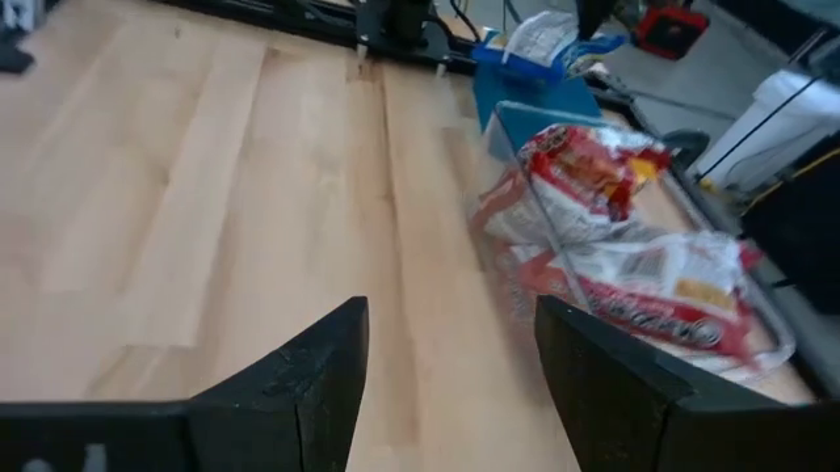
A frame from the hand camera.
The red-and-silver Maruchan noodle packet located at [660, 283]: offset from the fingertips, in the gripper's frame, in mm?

right: 146 millimetres, down: 67 millimetres, forward: 149 millimetres

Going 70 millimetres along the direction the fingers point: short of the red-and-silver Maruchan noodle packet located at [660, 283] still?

yes

